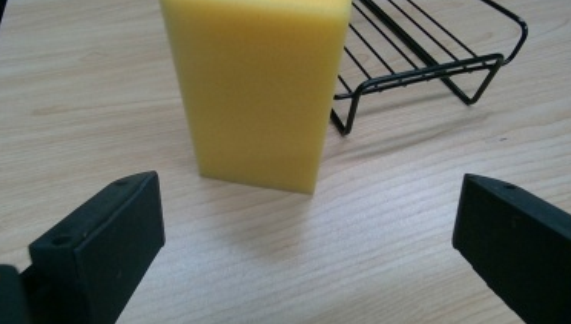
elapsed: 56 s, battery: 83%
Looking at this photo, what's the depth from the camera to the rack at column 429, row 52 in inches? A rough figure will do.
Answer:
It's 12 inches away.
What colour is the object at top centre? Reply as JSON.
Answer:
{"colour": "yellow"}
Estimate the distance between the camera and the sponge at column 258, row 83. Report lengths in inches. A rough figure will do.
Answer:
About 5 inches from the camera.
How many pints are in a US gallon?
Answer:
8 pints
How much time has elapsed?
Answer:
The elapsed time is 56 seconds.
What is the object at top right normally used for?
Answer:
Holding or draining things
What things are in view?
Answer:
A yellow block, a black wire rack and two dark gripper jaws are in view on a light wood-grain surface.
